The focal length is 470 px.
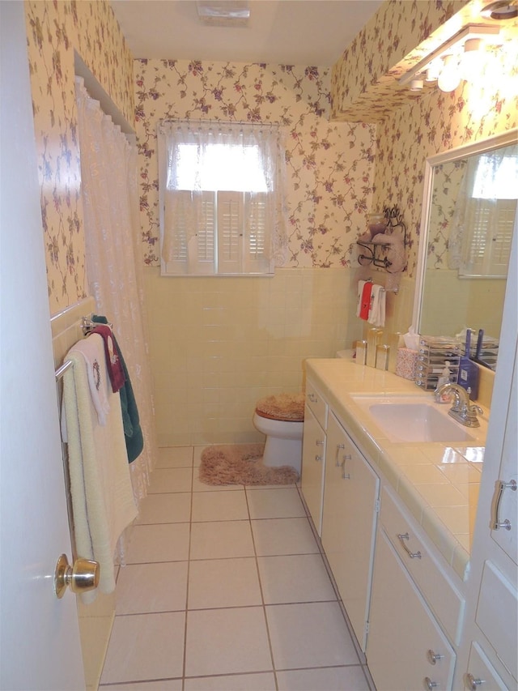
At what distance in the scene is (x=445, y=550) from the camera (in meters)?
1.09

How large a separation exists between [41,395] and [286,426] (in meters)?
2.32

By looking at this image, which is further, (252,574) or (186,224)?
(186,224)

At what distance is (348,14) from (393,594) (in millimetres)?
2544

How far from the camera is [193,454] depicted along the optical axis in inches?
135

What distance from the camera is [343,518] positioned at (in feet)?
6.30

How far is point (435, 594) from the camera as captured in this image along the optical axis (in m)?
1.13

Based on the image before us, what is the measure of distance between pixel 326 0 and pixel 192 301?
1.89m

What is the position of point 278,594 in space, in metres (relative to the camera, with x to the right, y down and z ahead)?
(0.09, 1.12, 2.11)

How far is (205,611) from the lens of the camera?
79.4 inches

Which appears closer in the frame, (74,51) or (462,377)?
(74,51)

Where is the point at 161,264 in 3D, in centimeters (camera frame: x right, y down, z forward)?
(-67, -56, 321)

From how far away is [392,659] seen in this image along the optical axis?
139cm

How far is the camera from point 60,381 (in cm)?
132

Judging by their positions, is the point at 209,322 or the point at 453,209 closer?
the point at 453,209

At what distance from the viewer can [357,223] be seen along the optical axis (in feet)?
10.9

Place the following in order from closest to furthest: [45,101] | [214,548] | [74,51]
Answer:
[45,101], [74,51], [214,548]

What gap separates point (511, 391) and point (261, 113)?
283 centimetres

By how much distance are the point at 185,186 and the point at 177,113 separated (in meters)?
0.47

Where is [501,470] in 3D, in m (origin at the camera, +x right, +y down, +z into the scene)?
(0.43, 0.22, 0.83)

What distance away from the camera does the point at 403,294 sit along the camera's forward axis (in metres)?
2.64

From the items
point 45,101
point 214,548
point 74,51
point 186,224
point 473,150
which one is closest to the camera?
point 45,101

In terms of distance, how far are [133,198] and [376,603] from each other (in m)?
2.49
